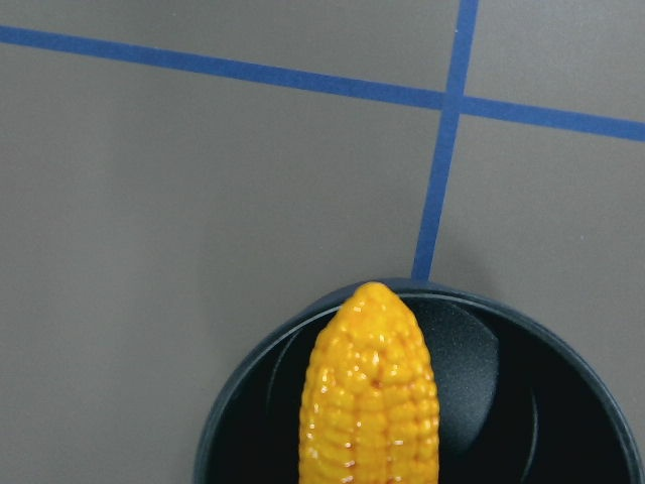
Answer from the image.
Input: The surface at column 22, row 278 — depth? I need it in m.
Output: About 0.279m from the camera.
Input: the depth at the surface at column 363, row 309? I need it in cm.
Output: 16.3cm.
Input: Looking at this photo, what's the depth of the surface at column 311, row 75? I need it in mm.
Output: Depth: 261mm.
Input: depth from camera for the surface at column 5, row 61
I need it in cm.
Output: Estimated at 27.5cm.
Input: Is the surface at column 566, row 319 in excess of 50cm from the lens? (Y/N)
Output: N
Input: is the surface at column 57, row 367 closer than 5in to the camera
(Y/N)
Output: N
